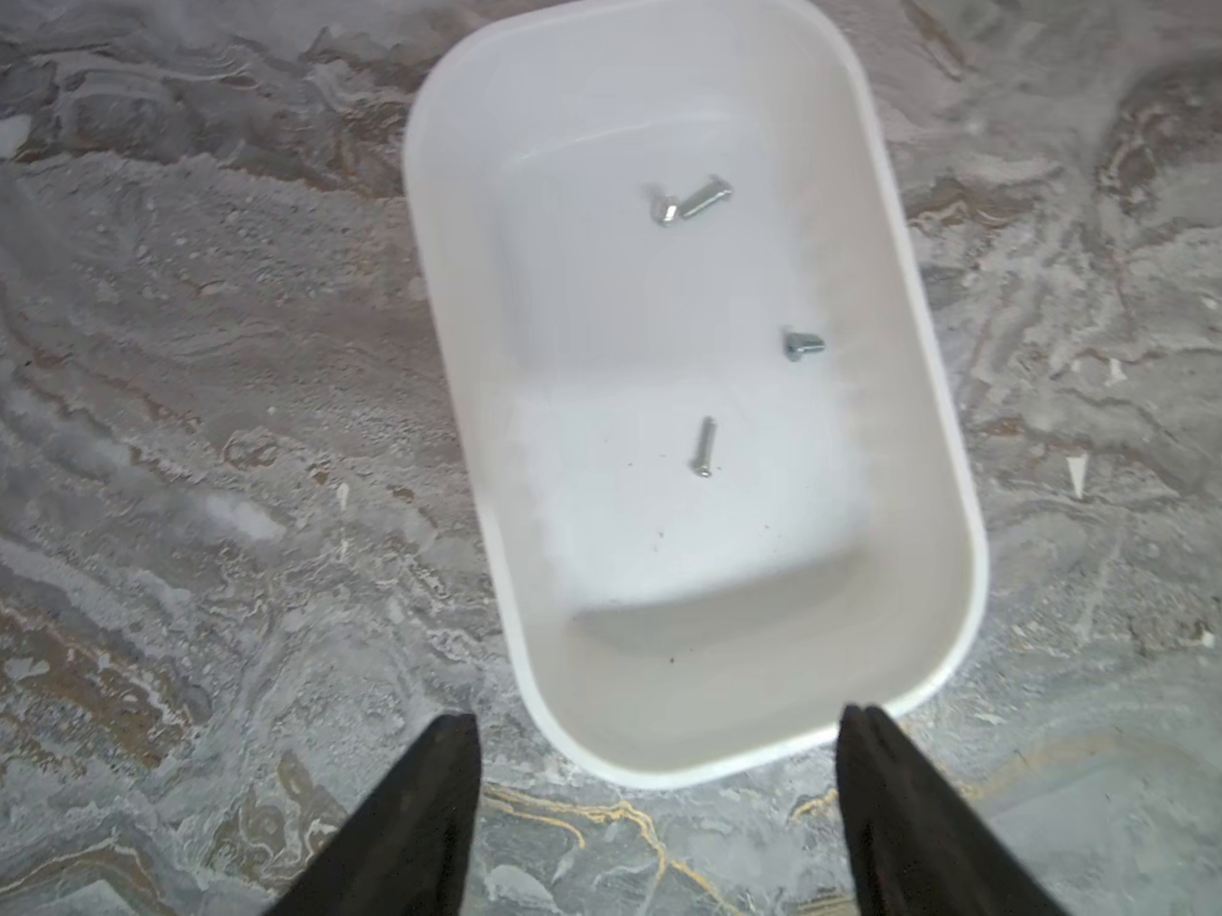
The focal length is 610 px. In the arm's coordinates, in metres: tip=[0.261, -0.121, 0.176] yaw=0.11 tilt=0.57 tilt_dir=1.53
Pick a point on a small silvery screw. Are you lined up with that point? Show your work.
Small silvery screw: pixel (795, 343)
Going straight down, the gripper lands at: (624, 554)
Error right in the picture ~ 0.072 m
Error up in the picture ~ 0.082 m
Picture right, in the arm's axes = (cos(yaw), sin(yaw)) = (cos(0.11), sin(0.11)) = (0.994, 0.110)
Picture up, in the arm's axes = (-sin(yaw), cos(yaw)) = (-0.110, 0.994)
Move = error right * picture right + error up * picture up = 0.072 * (0.994, 0.110) + 0.082 * (-0.110, 0.994) = (0.063, 0.089) m
Target = tip + move = (0.261, -0.121) + (0.063, 0.089) = (0.324, -0.032) m
Length of the move = sqrt(0.063**2 + 0.089**2) = 0.109 m
Lined up (within 0.02 m)? 0.109 >= 0.02, so no
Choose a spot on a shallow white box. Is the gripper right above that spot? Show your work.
Shallow white box: pixel (736, 602)
Going straight down, the gripper lands at: (624, 554)
Error right in the picture ~ 0.047 m
Error up in the picture ~ -0.020 m
Picture right, in the arm's axes = (cos(yaw), sin(yaw)) = (cos(0.11), sin(0.11)) = (0.994, 0.110)
Picture up, in the arm's axes = (-sin(yaw), cos(yaw)) = (-0.110, 0.994)
Move = error right * picture right + error up * picture up = 0.047 * (0.994, 0.110) + (-0.020) * (-0.110, 0.994) = (0.049, -0.015) m
Target = tip + move = (0.261, -0.121) + (0.049, -0.015) = (0.310, -0.136) m
Length of the move = sqrt(0.049**2 + (-0.015)**2) = 0.051 m
Lined up (within 0.02 m)? 0.051 >= 0.02, so no
